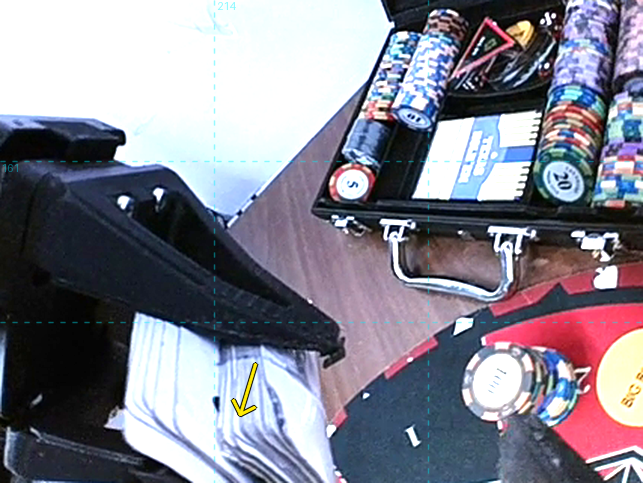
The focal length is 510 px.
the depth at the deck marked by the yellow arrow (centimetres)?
Depth: 8.6cm.

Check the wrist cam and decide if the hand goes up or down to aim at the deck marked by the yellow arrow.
Up, as the camera sees it.

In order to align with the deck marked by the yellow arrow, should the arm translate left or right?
Left, that's it.

